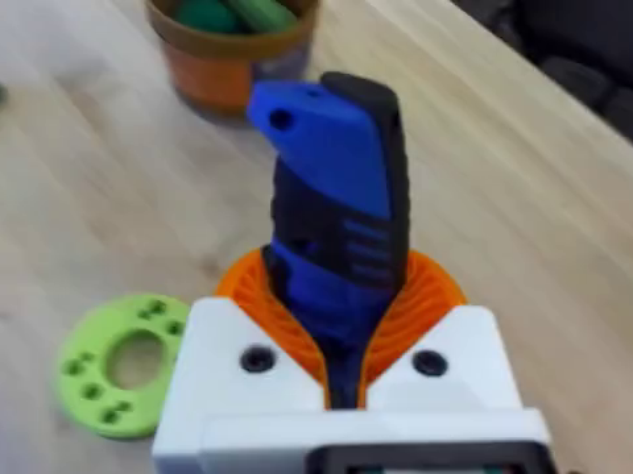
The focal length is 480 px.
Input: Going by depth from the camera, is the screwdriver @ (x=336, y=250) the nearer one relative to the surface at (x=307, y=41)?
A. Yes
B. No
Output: A
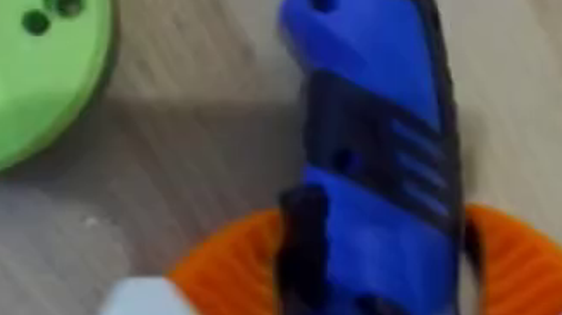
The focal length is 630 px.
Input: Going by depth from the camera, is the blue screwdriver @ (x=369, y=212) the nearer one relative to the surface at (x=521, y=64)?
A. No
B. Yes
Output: B
